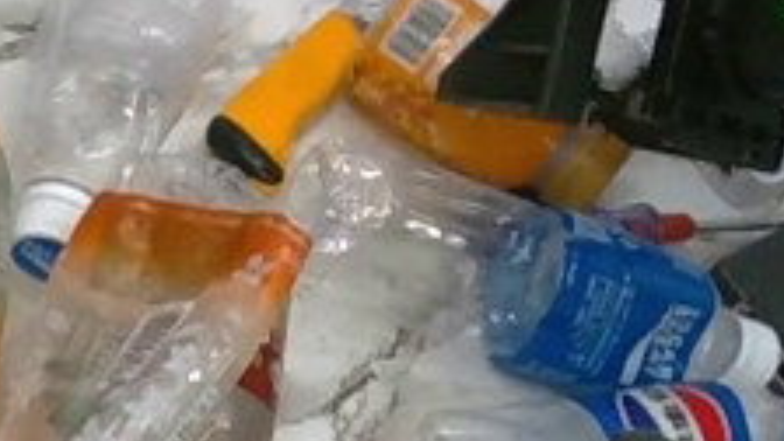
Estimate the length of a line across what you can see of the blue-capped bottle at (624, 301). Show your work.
Actual size ~ 9.2 cm
Opposite edges: (484, 301), (722, 301)
Apparent size = 722 - 484 = 238 px
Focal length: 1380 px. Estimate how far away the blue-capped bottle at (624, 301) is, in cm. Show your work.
Depth = focal length * actual size / apparent size = 1380 * 9.2 / 238 = 53.3 cm
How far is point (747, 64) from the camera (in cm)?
46.5
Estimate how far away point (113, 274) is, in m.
0.428
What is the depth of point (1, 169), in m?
0.461
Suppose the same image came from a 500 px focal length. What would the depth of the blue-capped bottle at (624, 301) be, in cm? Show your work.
Depth = focal length * actual size / apparent size = 500 * 9.2 / 238 = 19.3 cm
